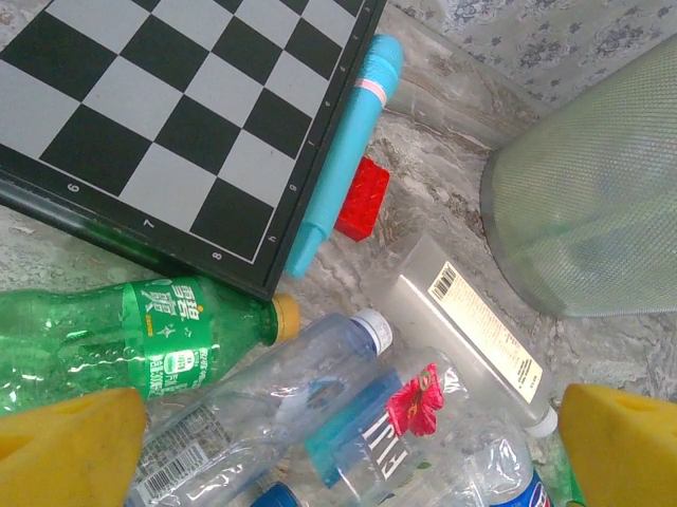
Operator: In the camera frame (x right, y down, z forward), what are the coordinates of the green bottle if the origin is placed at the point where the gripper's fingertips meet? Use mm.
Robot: (-87, 4, 99)
